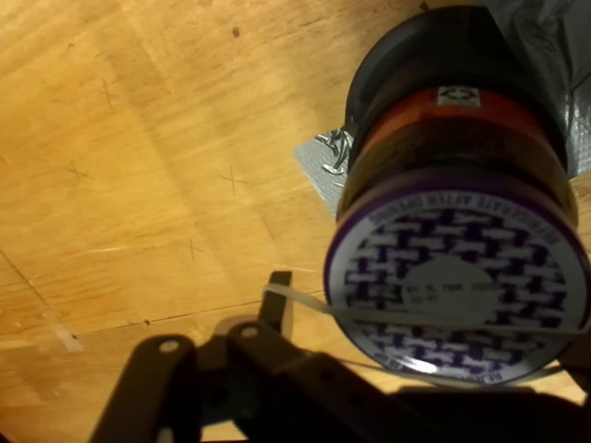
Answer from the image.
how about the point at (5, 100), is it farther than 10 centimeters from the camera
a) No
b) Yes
b
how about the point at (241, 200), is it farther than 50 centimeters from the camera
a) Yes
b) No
b
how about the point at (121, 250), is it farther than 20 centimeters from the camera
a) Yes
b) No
a
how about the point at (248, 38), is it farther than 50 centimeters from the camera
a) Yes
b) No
b
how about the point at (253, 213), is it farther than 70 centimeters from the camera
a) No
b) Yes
a
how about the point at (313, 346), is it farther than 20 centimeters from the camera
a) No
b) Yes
b
